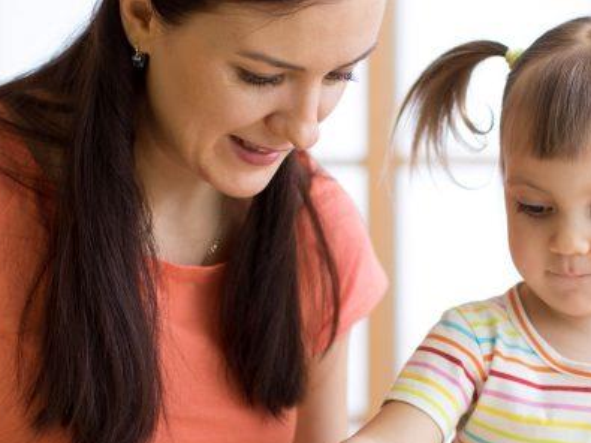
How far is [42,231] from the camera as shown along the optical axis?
137 cm

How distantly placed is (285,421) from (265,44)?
0.39 metres

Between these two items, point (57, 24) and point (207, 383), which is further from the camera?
point (57, 24)

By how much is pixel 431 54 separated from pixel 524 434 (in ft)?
7.45

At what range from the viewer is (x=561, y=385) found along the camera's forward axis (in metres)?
1.34

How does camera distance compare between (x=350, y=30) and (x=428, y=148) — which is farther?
(x=428, y=148)

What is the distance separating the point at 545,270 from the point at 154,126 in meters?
0.38

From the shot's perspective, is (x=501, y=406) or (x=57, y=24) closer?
(x=501, y=406)

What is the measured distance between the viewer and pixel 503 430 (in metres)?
1.34

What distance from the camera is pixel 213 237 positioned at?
1.49 meters

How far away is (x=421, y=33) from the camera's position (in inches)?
140

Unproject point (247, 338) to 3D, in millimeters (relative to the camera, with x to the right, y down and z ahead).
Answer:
(-43, 107, 1437)

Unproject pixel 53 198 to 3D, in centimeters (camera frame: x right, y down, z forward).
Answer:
(-21, -2, 138)

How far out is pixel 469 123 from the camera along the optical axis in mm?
1449

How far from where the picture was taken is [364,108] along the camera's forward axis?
3542 mm

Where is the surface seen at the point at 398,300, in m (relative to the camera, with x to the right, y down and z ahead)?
(0.23, 0.18, 3.55)

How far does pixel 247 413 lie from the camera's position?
1455 mm

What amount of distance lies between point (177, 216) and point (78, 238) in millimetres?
161

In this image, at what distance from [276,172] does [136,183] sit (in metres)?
0.14

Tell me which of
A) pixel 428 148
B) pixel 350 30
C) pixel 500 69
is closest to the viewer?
pixel 350 30

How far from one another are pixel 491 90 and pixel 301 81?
7.31 ft

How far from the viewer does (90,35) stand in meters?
1.43

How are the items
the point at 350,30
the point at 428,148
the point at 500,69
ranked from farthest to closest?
the point at 500,69, the point at 428,148, the point at 350,30
